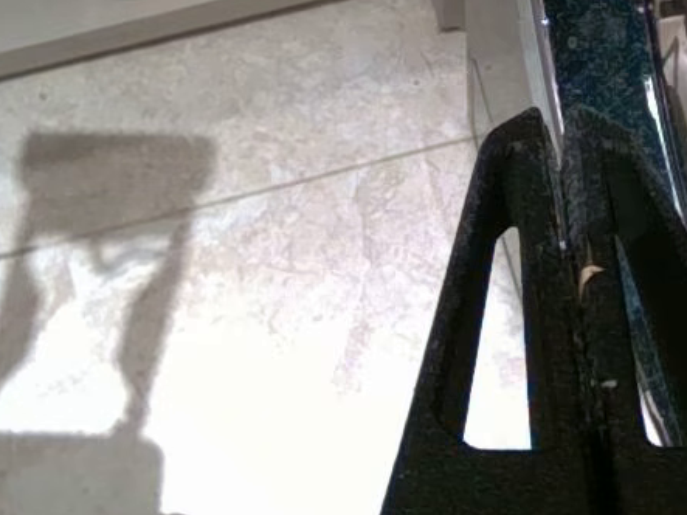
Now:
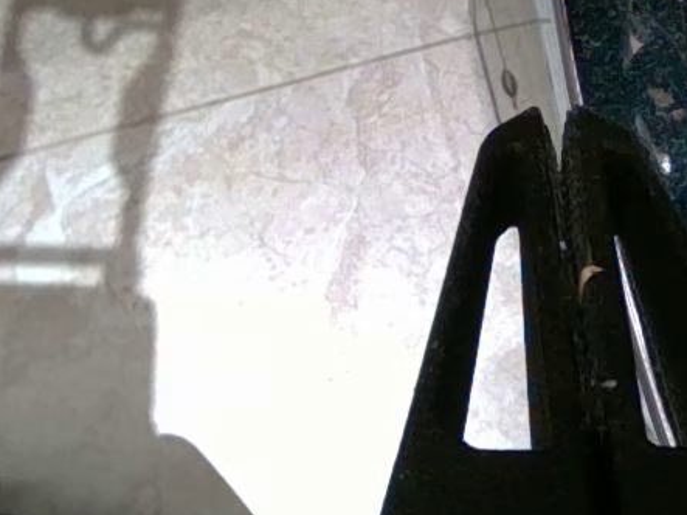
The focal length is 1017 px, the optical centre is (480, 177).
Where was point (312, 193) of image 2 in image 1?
[319, 283]
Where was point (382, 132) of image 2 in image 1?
[386, 227]
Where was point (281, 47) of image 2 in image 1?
[293, 148]
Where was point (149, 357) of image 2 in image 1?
[159, 439]
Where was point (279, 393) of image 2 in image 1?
[285, 473]
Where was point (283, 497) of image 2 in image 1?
out of view
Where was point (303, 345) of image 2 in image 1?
[308, 427]
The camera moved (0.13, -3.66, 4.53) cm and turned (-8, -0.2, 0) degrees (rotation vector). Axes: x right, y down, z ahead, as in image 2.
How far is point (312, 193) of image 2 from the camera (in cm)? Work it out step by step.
Same point in image 1: (319, 283)
Lens distortion: small
Without the rotation = (319, 283) rotated by (8, 0.2, 0) degrees = (323, 141)
Parallax in y = 141 - 193 = -52 px
Pixels from centre = 141 - 177 = -36 px
Depth = (focal length × move down - pixels from centre × move ahead) / parallax = (1017 × (-3.66) - (-36) × 4.53) / (-52) = (-3722.22 - (-163.08)) / (-52) = -3559.14 / (-52) = 68.4 cm
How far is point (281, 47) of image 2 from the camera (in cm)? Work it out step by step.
Same point in image 1: (293, 148)
Lens distortion: small
Without the rotation = (293, 148) rotated by (8, 0.2, 0) degrees = (294, 4)
Parallax in y = 4 - 47 = -43 px
Pixels from centre = 4 - 177 = -173 px
Depth = (focal length × move down - pixels from centre × move ahead) / parallax = (1017 × (-3.66) - (-173) × 4.53) / (-43) = (-3722.22 - (-783.69)) / (-43) = -2938.53 / (-43) = 68.3 cm
